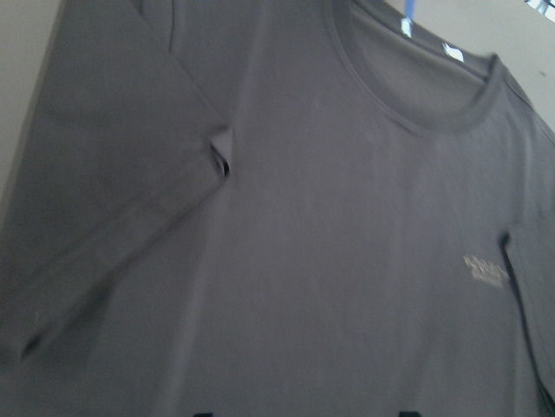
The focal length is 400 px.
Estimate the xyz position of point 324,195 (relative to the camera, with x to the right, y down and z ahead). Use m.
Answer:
(0.034, -0.011, 0.296)

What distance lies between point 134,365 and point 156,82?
6.62 inches

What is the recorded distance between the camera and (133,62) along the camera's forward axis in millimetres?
248

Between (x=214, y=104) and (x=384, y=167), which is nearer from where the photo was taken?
(x=214, y=104)

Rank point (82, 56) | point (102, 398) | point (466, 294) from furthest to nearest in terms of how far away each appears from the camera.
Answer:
point (466, 294) → point (82, 56) → point (102, 398)

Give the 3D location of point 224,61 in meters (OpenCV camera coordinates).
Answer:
(-0.037, -0.102, 0.277)

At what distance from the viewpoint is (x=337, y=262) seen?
0.958 feet

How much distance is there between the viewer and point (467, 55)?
39.5 centimetres

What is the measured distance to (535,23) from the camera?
18.08 inches

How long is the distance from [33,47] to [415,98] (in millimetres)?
288

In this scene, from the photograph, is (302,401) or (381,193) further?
(381,193)

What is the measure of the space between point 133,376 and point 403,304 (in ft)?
0.657

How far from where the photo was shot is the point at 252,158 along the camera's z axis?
0.275 m

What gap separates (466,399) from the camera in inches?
12.88

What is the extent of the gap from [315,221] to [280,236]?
0.030 metres

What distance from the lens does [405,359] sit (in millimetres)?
306

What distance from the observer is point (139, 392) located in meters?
0.222

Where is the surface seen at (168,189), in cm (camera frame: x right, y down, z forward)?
(-6.6, -1.3, 24.6)

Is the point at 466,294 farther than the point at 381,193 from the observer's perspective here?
Yes

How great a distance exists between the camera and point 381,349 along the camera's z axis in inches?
11.73

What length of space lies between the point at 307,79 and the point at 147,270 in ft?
0.591

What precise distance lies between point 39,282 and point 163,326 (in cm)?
6.9

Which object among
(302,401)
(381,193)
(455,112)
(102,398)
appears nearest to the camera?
(102,398)
